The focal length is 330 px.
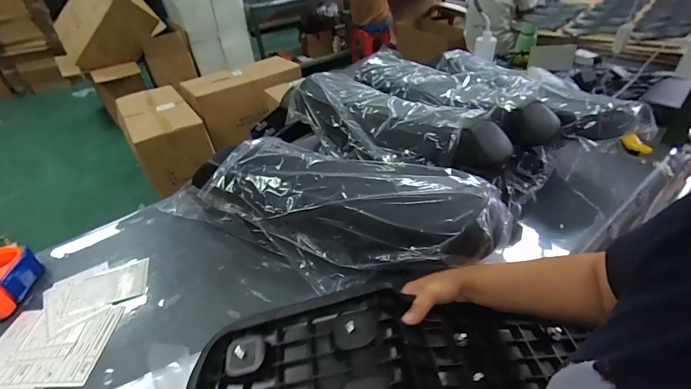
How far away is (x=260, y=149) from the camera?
2.275ft

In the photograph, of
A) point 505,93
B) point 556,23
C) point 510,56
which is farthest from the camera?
point 556,23

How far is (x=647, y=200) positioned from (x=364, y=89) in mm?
752

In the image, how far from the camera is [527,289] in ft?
1.454

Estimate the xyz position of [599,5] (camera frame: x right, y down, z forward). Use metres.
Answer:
(1.223, -0.906, 1.610)

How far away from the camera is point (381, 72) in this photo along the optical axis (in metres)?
0.988

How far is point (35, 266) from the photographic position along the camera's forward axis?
2.300 feet

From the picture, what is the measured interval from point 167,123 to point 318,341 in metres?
1.822

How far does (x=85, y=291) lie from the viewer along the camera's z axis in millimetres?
655

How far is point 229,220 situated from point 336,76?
0.511 metres

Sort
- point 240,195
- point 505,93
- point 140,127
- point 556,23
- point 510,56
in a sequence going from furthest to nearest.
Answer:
point 140,127, point 556,23, point 510,56, point 505,93, point 240,195

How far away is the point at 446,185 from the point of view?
554 millimetres

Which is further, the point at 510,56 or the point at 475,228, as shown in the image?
the point at 510,56

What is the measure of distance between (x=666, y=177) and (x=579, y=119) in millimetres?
350

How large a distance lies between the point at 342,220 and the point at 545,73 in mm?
983

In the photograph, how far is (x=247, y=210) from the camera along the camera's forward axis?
0.635 meters

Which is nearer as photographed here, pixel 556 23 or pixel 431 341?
pixel 431 341

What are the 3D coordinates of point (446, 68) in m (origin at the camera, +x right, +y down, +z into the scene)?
(0.303, -0.379, 1.007)

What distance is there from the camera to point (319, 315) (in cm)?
44.9

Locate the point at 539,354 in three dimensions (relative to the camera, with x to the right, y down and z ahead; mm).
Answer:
(276, 227, 476)

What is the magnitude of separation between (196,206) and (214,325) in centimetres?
32.9

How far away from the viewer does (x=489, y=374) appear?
43.7cm

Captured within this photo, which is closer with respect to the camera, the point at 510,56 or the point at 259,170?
the point at 259,170
